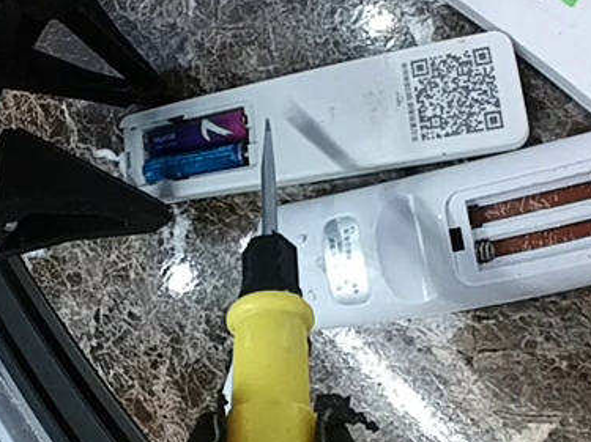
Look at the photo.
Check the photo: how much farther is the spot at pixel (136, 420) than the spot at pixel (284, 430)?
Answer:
Around 5.5 inches, I think.
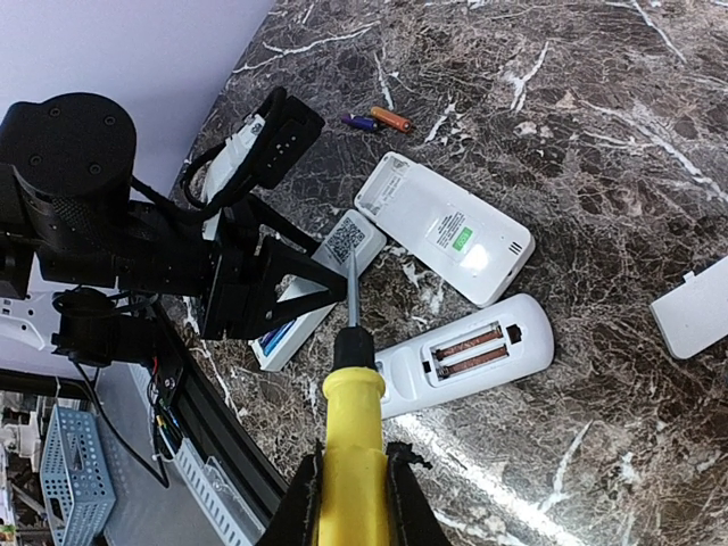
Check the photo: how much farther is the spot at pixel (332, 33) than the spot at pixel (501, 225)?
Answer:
Around 7.3 inches, I think.
